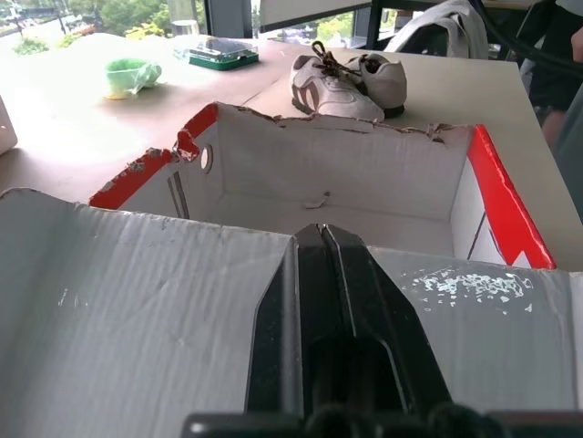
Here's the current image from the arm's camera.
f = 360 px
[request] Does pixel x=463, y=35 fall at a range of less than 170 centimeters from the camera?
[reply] Yes.
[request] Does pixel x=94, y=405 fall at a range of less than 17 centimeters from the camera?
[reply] Yes.
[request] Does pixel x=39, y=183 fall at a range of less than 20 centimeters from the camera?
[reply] No.
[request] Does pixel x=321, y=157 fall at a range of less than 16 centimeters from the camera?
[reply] No.
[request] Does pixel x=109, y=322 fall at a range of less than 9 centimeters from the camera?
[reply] No.
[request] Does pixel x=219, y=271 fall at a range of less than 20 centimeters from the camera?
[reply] Yes.
